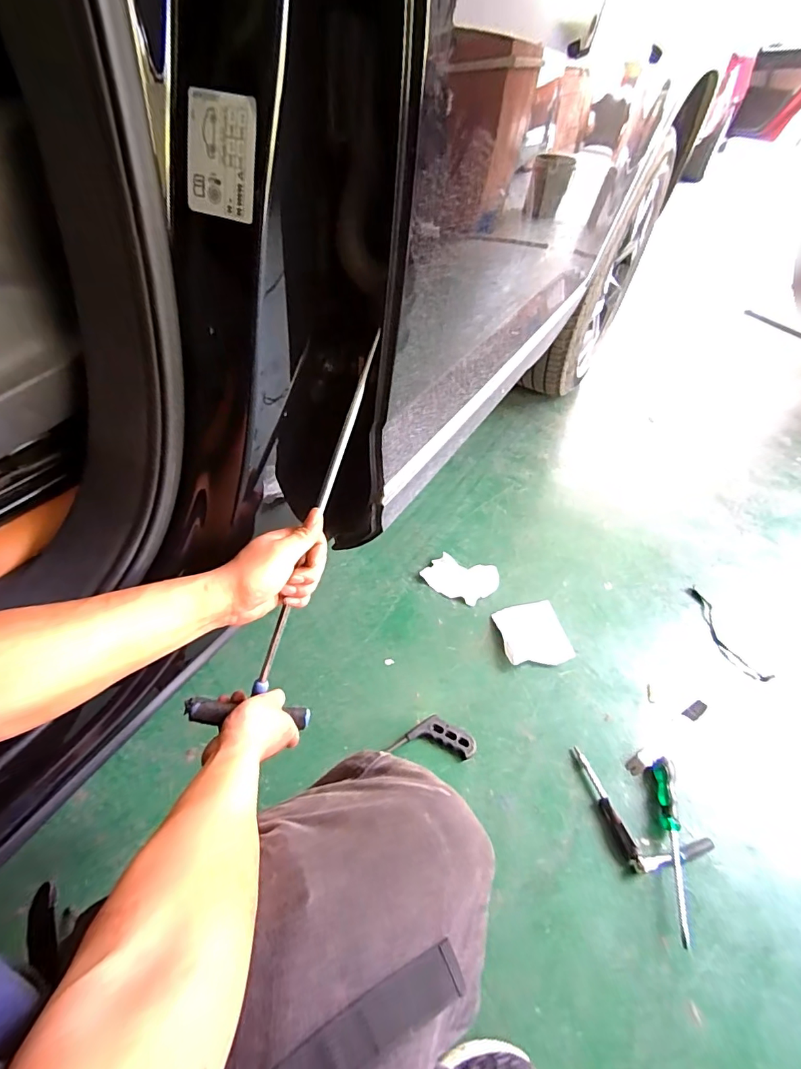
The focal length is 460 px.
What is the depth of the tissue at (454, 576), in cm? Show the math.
Opposite edges: (421, 570), (496, 590)
Actual size parallel to the image plane ≈ 18.2 cm
Size in the image = √((496 - 421)² + (590 - 570)²) = 78 px
Distance from the camera = focal length · actual size / size in the image = 460 · 18.2 / 78 = 107.3 cm
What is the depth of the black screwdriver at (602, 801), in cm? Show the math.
Opposite edges: (571, 749), (636, 862)
Actual size parallel to the image plane ≈ 22.2 cm
Size in the image = √((636 - 571)² + (862 - 749)²) = 130 px
Distance from the camera = focal length · actual size / size in the image = 460 · 22.2 / 130 = 78.6 cm
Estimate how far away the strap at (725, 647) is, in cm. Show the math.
Opposite edges: (684, 590), (768, 682)
Actual size parallel to the image plane ≈ 28.1 cm
Size in the image = √((768 - 684)² + (682 - 590)²) = 125 px
Distance from the camera = focal length · actual size / size in the image = 460 · 28.1 / 125 = 103.4 cm
